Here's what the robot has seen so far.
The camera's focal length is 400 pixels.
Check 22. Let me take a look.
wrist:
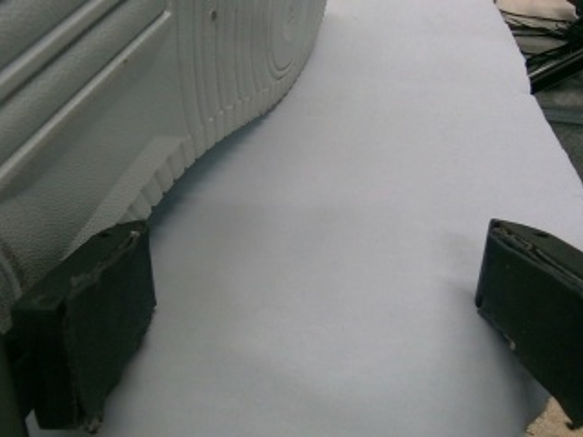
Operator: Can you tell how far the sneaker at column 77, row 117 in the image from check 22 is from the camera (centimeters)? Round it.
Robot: 7
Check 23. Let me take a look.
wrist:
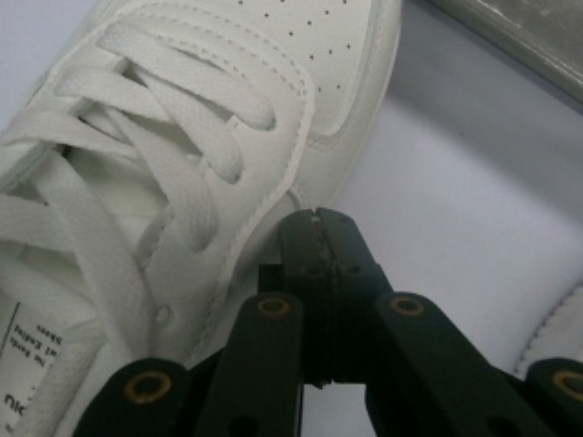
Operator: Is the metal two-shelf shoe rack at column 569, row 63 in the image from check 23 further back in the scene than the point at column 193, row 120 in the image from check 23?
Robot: Yes.
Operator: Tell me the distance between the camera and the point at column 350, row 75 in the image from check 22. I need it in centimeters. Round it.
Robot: 17
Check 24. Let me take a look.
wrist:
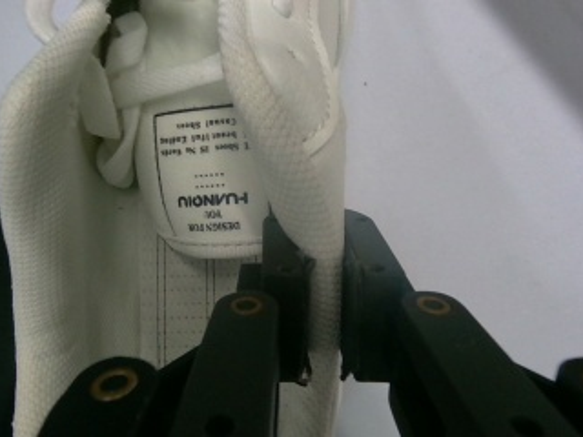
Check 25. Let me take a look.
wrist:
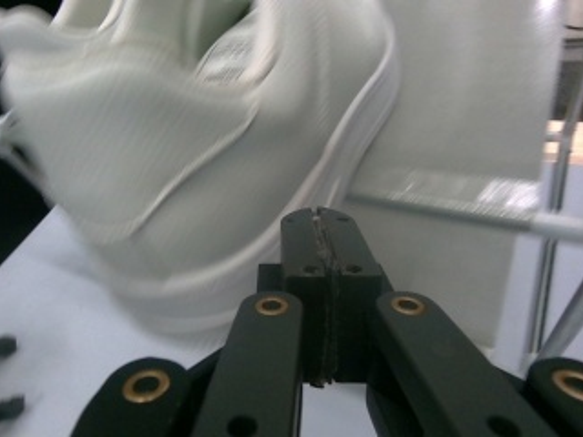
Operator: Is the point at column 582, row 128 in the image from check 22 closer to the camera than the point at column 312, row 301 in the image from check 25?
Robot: No.
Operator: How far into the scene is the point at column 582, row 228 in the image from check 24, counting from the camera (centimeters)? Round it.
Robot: 16
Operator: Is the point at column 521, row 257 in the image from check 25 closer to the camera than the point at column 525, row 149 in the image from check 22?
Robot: No.
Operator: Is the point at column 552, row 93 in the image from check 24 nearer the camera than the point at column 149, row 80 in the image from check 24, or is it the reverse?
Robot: point at column 149, row 80 in the image from check 24
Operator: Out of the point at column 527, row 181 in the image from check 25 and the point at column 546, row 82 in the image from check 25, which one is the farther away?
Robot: point at column 546, row 82 in the image from check 25
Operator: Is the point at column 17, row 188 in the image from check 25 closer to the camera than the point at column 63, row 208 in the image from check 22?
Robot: No.
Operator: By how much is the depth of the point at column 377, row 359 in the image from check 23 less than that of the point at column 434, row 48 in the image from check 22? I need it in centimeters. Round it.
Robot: 12
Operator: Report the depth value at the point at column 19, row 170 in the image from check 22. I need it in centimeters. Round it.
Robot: 6
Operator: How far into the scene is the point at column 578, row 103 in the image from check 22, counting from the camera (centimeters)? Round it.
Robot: 119
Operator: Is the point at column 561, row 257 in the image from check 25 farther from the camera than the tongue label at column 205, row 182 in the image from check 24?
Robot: Yes.
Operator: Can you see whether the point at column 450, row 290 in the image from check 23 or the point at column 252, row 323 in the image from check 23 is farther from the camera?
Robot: point at column 450, row 290 in the image from check 23
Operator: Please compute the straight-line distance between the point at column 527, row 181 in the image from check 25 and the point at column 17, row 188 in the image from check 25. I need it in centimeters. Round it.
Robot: 125
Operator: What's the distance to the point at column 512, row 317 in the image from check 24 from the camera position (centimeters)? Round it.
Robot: 15
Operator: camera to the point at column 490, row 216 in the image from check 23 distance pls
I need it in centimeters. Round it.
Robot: 16
